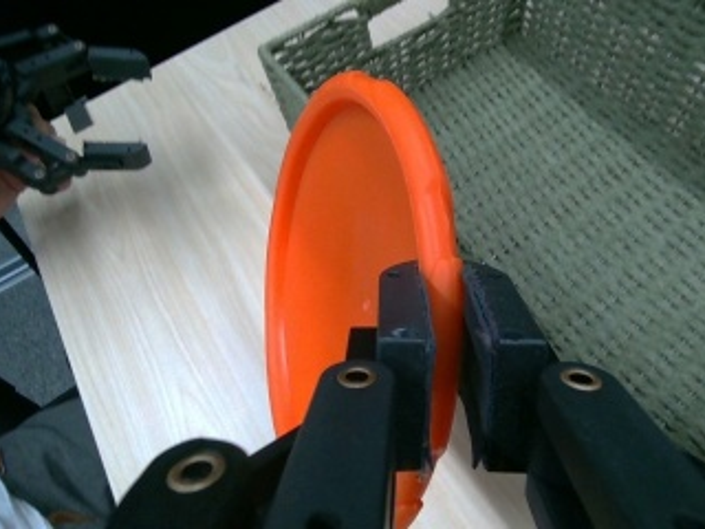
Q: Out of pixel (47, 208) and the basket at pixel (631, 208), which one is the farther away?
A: Pixel (47, 208).
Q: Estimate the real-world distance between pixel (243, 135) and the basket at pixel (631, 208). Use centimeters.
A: 35.8 cm.
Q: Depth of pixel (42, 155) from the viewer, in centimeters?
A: 34.5 cm.
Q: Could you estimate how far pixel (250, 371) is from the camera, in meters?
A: 0.365 m.
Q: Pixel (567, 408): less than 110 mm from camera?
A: Yes.
